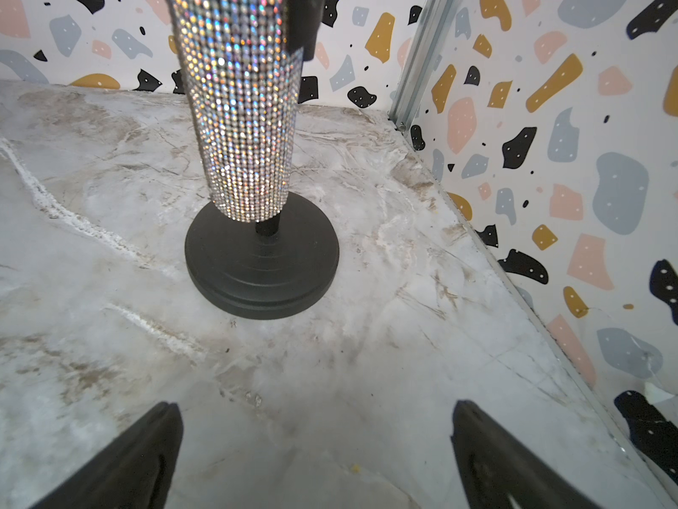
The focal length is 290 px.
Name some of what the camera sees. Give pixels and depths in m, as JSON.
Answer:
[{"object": "glittery microphone", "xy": [244, 110], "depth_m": 0.090}]

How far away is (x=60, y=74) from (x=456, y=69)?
0.491 metres

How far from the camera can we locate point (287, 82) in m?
0.091

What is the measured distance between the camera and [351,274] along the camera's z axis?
22.5 centimetres

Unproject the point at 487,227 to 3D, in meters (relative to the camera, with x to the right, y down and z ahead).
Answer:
(0.177, -0.031, 0.358)

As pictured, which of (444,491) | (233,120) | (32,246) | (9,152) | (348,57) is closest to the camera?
(233,120)

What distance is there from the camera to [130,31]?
31.2 centimetres

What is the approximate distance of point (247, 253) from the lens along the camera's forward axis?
195mm

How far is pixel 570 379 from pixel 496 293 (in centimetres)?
7.0

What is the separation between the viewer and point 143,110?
0.979 feet

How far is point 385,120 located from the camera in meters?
0.413

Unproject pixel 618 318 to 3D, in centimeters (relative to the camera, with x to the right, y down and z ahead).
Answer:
(22.7, 4.9, 25.2)

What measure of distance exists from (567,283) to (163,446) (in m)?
0.335

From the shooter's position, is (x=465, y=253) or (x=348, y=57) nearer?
(x=465, y=253)

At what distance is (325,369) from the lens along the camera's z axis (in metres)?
0.174

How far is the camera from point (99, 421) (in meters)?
0.130

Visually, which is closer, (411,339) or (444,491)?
(444,491)

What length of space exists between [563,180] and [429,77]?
237mm
